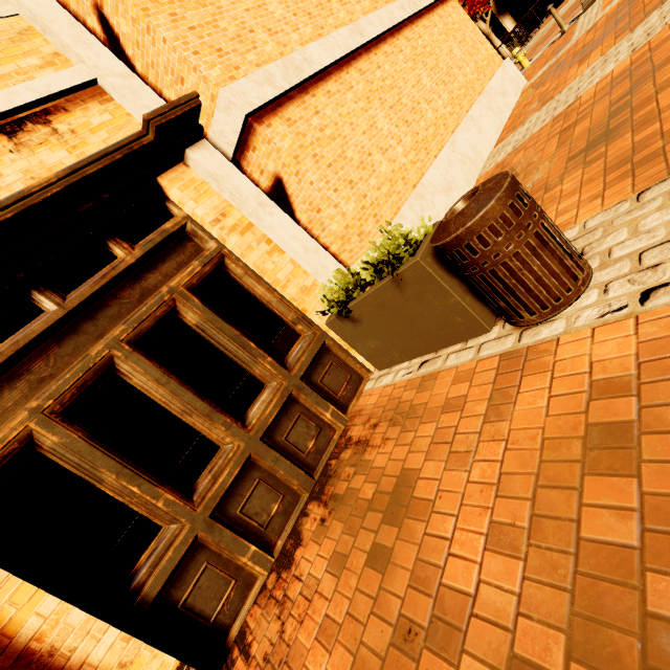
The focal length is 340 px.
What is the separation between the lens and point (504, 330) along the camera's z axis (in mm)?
2531

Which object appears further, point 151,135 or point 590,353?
point 151,135

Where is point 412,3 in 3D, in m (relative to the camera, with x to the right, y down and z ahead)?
(1.73, -7.34, 7.42)

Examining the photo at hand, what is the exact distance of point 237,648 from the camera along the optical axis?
99.0 inches

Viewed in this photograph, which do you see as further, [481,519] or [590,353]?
[590,353]

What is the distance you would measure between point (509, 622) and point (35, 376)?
335cm

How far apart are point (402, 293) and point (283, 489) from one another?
2158 mm

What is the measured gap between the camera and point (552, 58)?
29.6ft

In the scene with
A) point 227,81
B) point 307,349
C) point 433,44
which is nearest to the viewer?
point 307,349

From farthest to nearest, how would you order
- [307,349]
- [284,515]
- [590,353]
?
[307,349], [284,515], [590,353]

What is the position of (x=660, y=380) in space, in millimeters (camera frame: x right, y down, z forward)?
(1429, 200, 1473)

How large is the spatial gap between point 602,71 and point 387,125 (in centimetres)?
309

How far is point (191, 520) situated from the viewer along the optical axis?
273 cm

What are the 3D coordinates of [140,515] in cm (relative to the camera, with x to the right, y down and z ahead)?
(-157, 146, 271)

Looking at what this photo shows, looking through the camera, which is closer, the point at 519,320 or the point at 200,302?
the point at 519,320

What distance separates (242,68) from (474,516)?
5545 millimetres

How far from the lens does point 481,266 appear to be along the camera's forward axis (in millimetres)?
2094

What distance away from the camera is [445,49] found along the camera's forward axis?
779 cm

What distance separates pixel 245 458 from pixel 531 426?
2361 millimetres

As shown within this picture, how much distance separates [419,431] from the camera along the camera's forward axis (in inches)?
100.0

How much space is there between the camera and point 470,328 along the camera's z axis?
8.64ft

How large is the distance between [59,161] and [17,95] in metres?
0.60

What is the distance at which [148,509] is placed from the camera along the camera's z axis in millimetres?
2666
